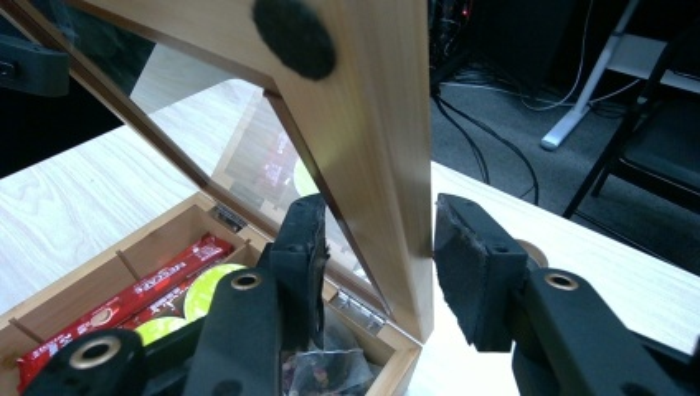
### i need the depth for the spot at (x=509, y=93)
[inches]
73.6 in.

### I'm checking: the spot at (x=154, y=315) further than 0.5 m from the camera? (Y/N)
N.

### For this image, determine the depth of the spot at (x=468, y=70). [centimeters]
200.8 cm.

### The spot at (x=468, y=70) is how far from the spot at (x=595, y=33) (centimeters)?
60.7 cm.

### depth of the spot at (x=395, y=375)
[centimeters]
21.0 cm.

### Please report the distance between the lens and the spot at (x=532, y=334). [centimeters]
6.7 cm.

